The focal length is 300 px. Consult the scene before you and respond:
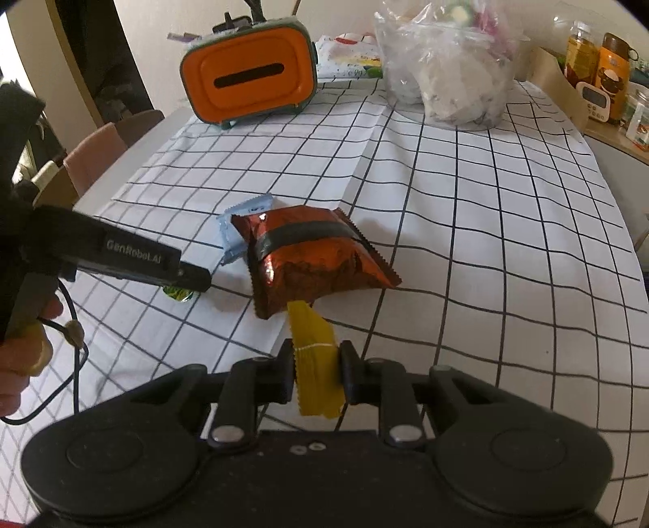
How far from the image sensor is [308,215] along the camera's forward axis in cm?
19.5

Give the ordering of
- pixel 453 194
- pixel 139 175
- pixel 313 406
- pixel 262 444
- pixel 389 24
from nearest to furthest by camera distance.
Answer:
pixel 262 444
pixel 313 406
pixel 453 194
pixel 389 24
pixel 139 175

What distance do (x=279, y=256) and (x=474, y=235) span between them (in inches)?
6.67

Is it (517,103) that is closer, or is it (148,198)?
(148,198)

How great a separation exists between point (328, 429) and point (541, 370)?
151 millimetres

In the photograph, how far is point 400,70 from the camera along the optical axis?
0.329 m

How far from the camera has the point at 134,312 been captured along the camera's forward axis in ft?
0.775

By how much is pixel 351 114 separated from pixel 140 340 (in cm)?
38.3

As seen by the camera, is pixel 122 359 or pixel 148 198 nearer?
pixel 122 359

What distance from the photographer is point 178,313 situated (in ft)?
0.755

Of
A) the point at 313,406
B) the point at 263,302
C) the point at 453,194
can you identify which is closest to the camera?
the point at 313,406

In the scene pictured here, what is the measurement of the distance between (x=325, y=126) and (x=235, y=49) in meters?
0.171

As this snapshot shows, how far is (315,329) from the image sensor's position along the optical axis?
12.5cm

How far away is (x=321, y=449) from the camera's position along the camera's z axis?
53 mm

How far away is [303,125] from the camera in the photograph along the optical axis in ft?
1.254

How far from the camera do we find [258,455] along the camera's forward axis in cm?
5.1

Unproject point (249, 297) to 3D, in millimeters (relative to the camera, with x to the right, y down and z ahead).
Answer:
(-55, 17, 230)

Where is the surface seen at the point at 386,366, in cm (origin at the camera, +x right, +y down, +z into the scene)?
(2.1, 2.9, 9.2)

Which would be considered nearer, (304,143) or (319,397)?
(319,397)

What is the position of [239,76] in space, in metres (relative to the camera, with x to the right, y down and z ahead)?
(-0.113, -0.280, 0.347)

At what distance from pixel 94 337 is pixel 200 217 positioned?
166mm

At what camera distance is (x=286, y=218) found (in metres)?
0.190

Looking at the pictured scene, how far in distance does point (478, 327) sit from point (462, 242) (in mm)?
79
